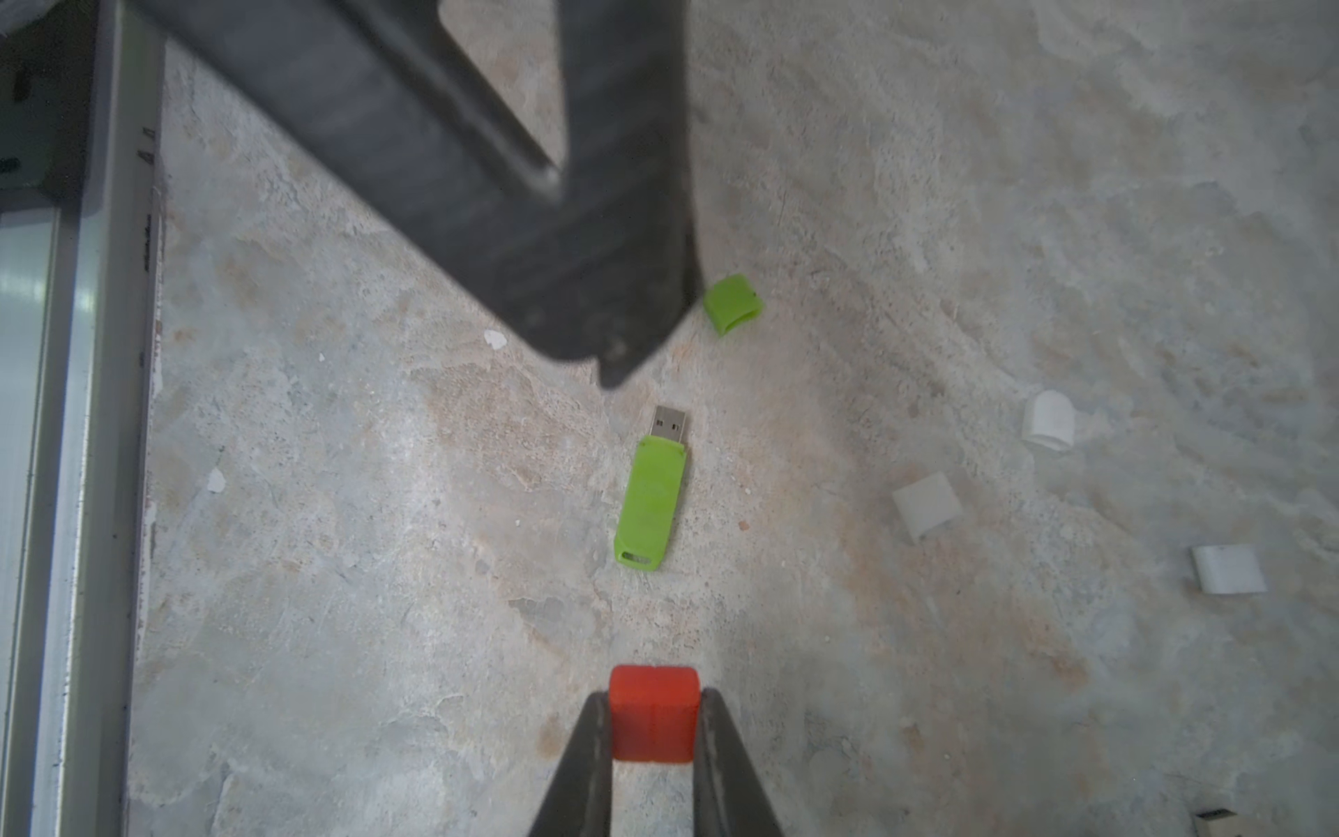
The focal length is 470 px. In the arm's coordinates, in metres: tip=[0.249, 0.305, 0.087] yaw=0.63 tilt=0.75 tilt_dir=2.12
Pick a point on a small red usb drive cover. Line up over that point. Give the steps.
Small red usb drive cover: pixel (653, 713)
Spot straight below the gripper: (653, 710)
Error right in the picture ≈ -0.001 m
Error up in the picture ≈ 0.002 m
Picture right, in the arm's axes = (cos(yaw), sin(yaw)) = (cos(0.63), sin(0.63)) = (0.808, 0.589)
Picture up, in the arm's axes = (-sin(yaw), cos(yaw)) = (-0.589, 0.808)
Move = error right × picture right + error up × picture up = -0.001 × (0.808, 0.589) + 0.002 × (-0.589, 0.808) = (-0.002, 0.001) m
Target = tip + move = (0.249, 0.305) + (-0.002, 0.001) = (0.247, 0.306) m
Length of the move = √((-0.002)² + 0.001²) = 0.002 m
Lined up to begin with (within 0.02 m)? 0.002 < 0.02, so yes
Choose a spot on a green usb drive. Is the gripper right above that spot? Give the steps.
Green usb drive: pixel (653, 500)
Spot straight below the gripper: (653, 710)
Error right in the picture ≈ 0.004 m
Error up in the picture ≈ 0.050 m
Picture right, in the arm's axes = (cos(yaw), sin(yaw)) = (cos(0.63), sin(0.63)) = (0.808, 0.589)
Picture up, in the arm's axes = (-sin(yaw), cos(yaw)) = (-0.589, 0.808)
Move = error right × picture right + error up × picture up = 0.004 × (0.808, 0.589) + 0.050 × (-0.589, 0.808) = (-0.026, 0.043) m
Target = tip + move = (0.249, 0.305) + (-0.026, 0.043) = (0.223, 0.348) m
Length of the move = √((-0.026)² + 0.043²) = 0.050 m
Lined up (within 0.02 m)? 0.050 ≥ 0.02, so no
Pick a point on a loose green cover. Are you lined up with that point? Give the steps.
Loose green cover: pixel (730, 305)
Spot straight below the gripper: (653, 710)
Error right in the picture ≈ 0.034 m
Error up in the picture ≈ 0.123 m
Picture right, in the arm's axes = (cos(yaw), sin(yaw)) = (cos(0.63), sin(0.63)) = (0.808, 0.589)
Picture up, in the arm's axes = (-sin(yaw), cos(yaw)) = (-0.589, 0.808)
Move = error right × picture right + error up × picture up = 0.034 × (0.808, 0.589) + 0.123 × (-0.589, 0.808) = (-0.045, 0.119) m
Target = tip + move = (0.249, 0.305) + (-0.045, 0.119) = (0.204, 0.424) m
Length of the move = √((-0.045)² + 0.119²) = 0.127 m
Lined up (within 0.02 m)? 0.127 ≥ 0.02, so no
